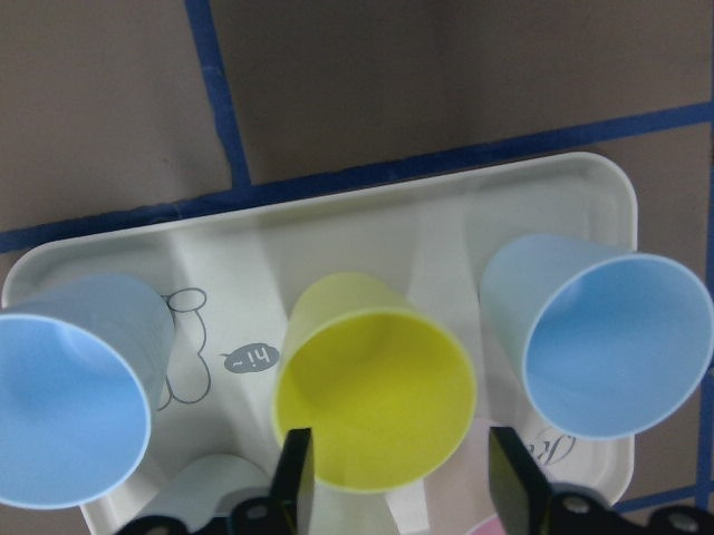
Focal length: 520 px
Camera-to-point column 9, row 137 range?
8.9 inches.
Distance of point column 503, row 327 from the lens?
8.7 inches.
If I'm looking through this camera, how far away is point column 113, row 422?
8.6 inches.
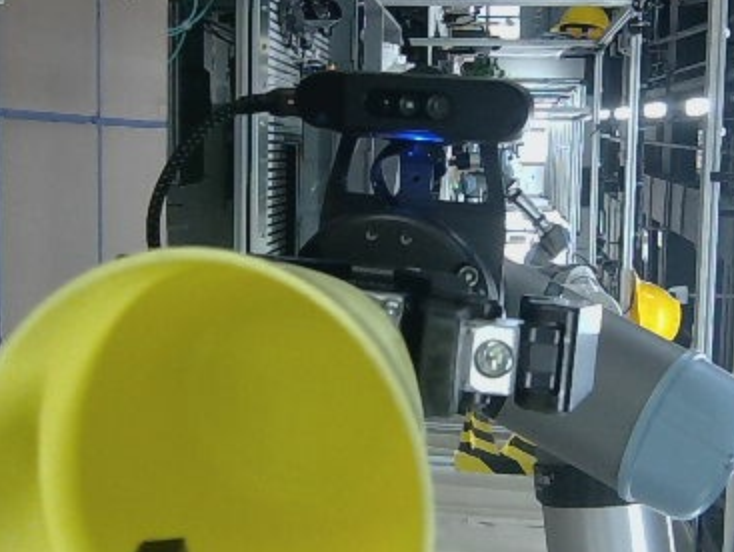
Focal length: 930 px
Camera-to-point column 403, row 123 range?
13.0 inches.
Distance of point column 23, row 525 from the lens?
6.8 inches.
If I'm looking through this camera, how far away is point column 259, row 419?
8.0 inches.
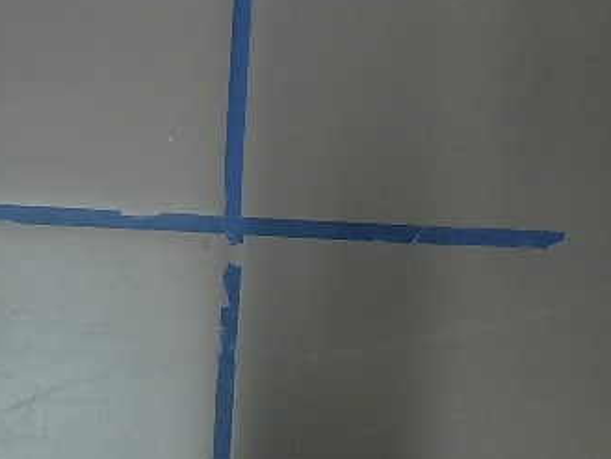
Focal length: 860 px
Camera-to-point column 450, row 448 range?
19.7 inches.
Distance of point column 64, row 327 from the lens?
18.7 inches.
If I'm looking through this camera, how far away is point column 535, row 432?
19.9 inches.
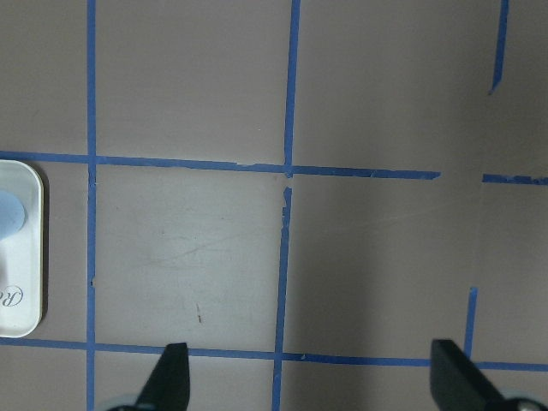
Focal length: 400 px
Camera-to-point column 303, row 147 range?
19.0 inches.
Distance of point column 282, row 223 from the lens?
19.4 inches.
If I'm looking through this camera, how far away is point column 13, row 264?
19.5 inches.
